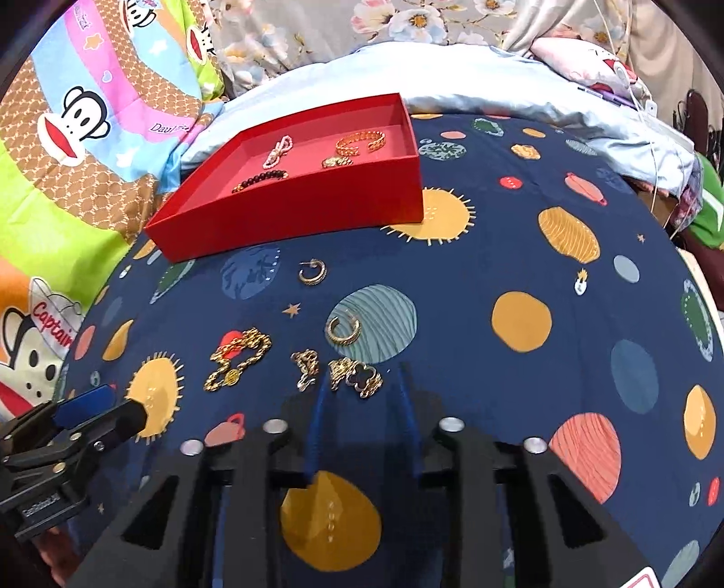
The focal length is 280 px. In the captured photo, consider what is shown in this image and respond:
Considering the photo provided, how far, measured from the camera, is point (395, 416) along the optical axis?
11.6cm

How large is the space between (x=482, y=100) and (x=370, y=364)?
41.2 cm

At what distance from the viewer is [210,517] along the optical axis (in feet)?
0.164

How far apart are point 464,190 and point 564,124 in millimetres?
330

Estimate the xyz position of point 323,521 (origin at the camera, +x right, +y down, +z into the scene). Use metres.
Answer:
(-0.017, 0.092, 0.092)

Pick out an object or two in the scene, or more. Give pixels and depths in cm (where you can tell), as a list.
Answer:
- gold clover chain [357, 377]
- red box [289, 212]: 18.1 cm
- gold chain bracelet [238, 359]

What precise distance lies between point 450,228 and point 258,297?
13.5cm

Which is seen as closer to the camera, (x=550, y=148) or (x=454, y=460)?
(x=454, y=460)

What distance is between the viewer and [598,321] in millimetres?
115

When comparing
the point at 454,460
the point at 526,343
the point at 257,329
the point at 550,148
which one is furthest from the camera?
the point at 550,148

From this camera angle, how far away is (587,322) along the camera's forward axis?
0.385 ft

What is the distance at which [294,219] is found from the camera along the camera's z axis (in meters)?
0.186

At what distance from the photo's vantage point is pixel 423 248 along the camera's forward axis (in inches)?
6.70

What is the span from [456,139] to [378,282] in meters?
0.227

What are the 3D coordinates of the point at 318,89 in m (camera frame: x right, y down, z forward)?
(-0.098, -0.469, 0.474)

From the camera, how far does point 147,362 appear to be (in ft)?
0.535

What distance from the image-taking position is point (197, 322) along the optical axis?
0.175 m

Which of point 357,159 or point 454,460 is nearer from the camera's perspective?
point 454,460
